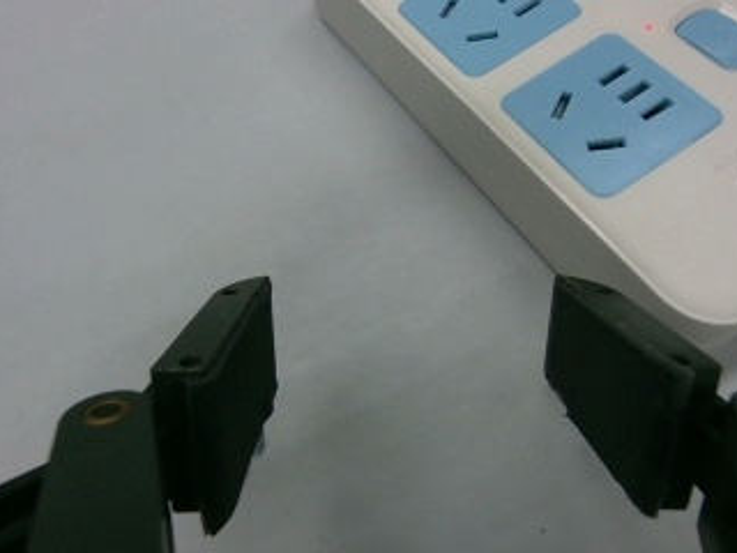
viewer distance to the spot at (x=376, y=210) = 14.4cm.
camera depth of the spot at (x=692, y=413) = 6.5cm.
more distant of the spot at (x=701, y=256) / the spot at (x=12, y=268) = The spot at (x=12, y=268).
